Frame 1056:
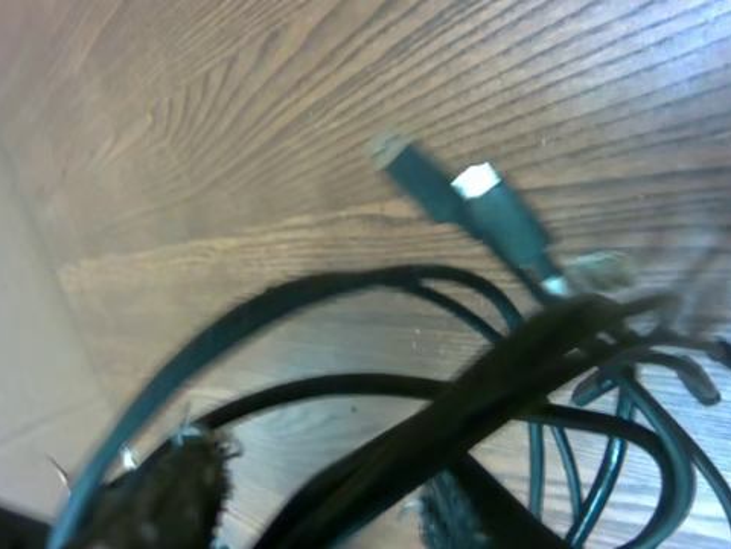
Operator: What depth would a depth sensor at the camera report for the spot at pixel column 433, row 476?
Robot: The depth is 82 millimetres.
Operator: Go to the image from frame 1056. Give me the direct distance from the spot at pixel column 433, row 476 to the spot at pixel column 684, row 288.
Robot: Close to 183 millimetres.
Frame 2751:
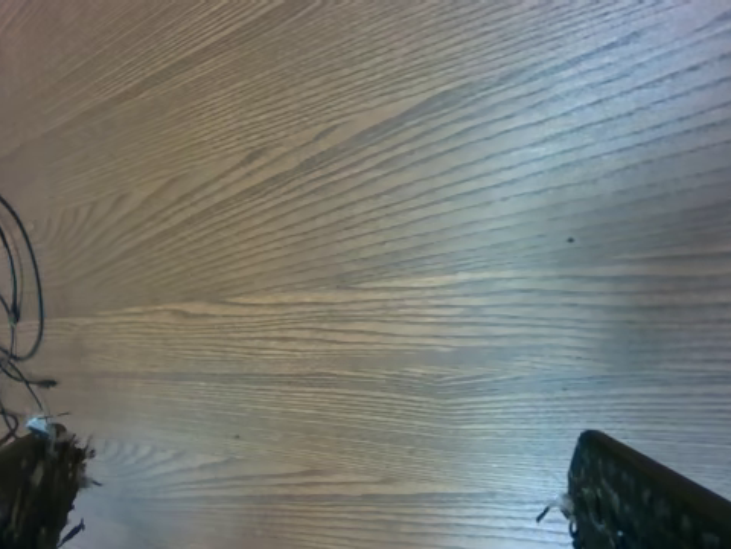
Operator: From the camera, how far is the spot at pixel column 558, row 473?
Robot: That's 340 millimetres.
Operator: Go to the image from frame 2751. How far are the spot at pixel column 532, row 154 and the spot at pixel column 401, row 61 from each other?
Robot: My estimate is 106 millimetres.
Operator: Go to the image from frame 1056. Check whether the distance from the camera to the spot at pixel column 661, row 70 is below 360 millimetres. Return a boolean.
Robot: True
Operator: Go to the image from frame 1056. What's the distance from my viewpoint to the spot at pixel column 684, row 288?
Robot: Close to 215 millimetres.
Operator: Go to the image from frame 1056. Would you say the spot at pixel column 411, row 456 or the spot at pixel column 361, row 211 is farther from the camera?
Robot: The spot at pixel column 361, row 211, it's more distant.
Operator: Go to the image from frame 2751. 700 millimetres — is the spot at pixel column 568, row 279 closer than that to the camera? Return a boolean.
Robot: True
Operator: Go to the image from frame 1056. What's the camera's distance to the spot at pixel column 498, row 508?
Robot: Its depth is about 65 millimetres.
